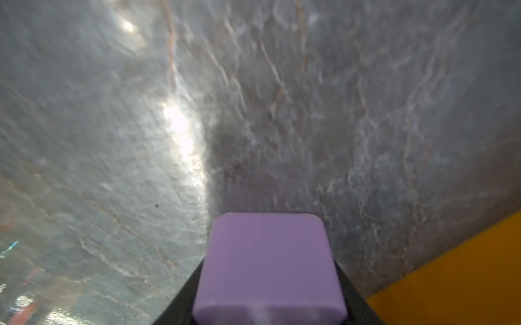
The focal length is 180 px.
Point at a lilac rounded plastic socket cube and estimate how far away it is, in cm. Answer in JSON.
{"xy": [267, 253], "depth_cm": 6.7}
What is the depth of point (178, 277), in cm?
10.9
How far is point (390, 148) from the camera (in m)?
0.06
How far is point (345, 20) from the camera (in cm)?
4.1
